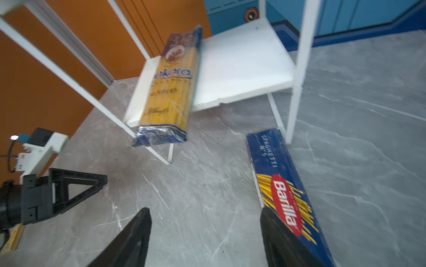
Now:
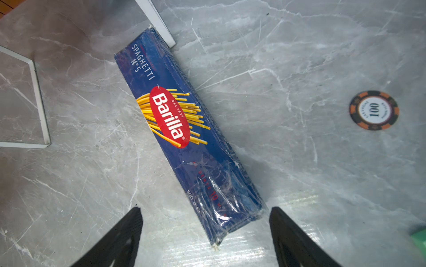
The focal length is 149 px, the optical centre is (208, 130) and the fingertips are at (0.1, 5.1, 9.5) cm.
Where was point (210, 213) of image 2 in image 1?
out of view
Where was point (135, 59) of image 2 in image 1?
[263, 146]
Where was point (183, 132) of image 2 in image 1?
[296, 223]
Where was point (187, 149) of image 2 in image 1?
[299, 240]
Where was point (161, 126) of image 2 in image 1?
[277, 207]
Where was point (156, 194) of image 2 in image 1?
[243, 253]
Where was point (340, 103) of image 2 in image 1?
out of view
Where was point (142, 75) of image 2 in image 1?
[268, 160]
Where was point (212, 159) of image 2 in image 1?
[319, 260]
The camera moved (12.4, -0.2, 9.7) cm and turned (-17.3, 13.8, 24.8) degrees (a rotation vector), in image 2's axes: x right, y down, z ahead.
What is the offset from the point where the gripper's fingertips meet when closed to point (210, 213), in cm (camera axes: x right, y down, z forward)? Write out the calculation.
Match in image 1: out of view, so can't triangulate
Depth by eye ≈ 14.5 cm
Right of the camera ≈ 0.1 cm
Down from the camera ≈ 7.5 cm
Offset = (right, down, depth) − fingertips = (0.1, 7.5, 14.5) − (0.1, 5.1, 9.5) = (0.0, 2.4, 5.0) cm
Between the fingers? no
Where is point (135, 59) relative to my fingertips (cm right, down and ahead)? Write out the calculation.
Match in image 1: (263, 146)
Lens distortion: small
Without the rotation = (263, 146) rotated by (17.3, -13.8, -24.8) degrees = (219, 86)
Parallax in x = 219 − 135 = 84 px
Pixels from centre = 219 − 208 = 11 px
Depth = (focal length × move right − pixels from centre × move ahead) ÷ parallax = (149 × 12.4 − 11 × 9.7) ÷ 84 = (1847.6 − 106.7) ÷ 84 = 1740.9 ÷ 84 = 20.7 cm
Right of the camera ≈ -10.1 cm
Down from the camera ≈ -9.1 cm
Offset = (right, down, depth) − fingertips = (-10.1, -9.1, 20.7) − (0.1, 5.1, 9.5) = (-10.2, -14.2, 11.2) cm
Between the fingers? no
